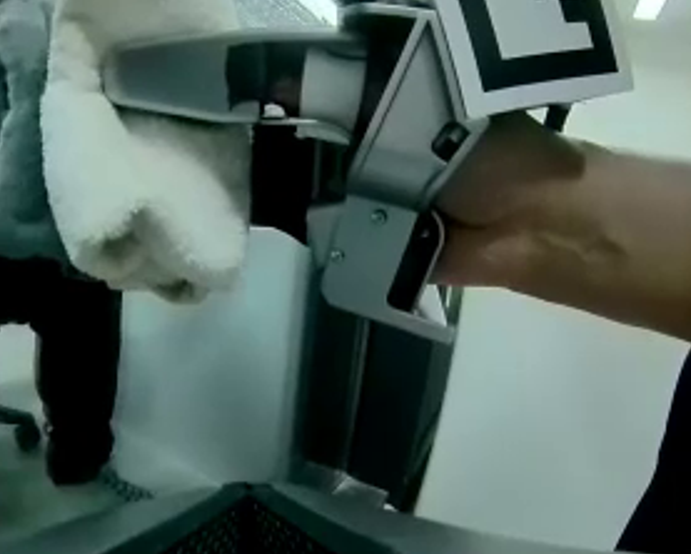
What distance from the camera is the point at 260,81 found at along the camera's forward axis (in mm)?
118

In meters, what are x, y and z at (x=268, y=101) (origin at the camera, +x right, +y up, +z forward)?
(-0.024, 0.061, 0.123)

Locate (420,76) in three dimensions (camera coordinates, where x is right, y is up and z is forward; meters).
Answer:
(0.024, 0.061, 0.111)

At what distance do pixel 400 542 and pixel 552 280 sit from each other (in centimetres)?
13.4

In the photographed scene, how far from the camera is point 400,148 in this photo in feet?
0.403

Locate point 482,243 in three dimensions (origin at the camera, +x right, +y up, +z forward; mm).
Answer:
(57, 14, 159)

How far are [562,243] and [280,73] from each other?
127 mm

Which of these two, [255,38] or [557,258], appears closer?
[255,38]

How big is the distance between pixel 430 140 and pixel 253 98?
60mm

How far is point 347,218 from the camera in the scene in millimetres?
143

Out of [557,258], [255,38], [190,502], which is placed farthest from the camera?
[557,258]

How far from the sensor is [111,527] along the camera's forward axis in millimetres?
61

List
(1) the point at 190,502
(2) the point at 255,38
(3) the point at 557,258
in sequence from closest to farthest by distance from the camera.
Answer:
(1) the point at 190,502, (2) the point at 255,38, (3) the point at 557,258

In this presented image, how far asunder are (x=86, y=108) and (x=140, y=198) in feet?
0.129

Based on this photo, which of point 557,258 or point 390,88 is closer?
point 390,88

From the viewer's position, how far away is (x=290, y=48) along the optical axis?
114mm

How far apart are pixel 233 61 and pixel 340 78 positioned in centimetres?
3.6

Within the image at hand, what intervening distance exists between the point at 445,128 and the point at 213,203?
0.284 ft

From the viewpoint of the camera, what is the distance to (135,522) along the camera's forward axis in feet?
0.213

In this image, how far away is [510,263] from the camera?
16.1cm

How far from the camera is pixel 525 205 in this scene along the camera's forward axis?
146 mm

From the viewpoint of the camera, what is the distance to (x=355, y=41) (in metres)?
0.110
